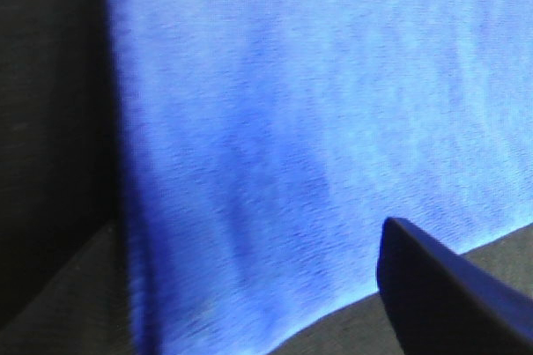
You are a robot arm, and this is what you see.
To line up on the towel at (322, 120), the camera view shows the gripper should go up.
Projected onto the approach axis, the distance from the fingertips to the towel at (322, 120) comes to 4.6 cm.
The horizontal offset in the image from the tool tip to the towel at (322, 120) is 2.7 cm to the right.
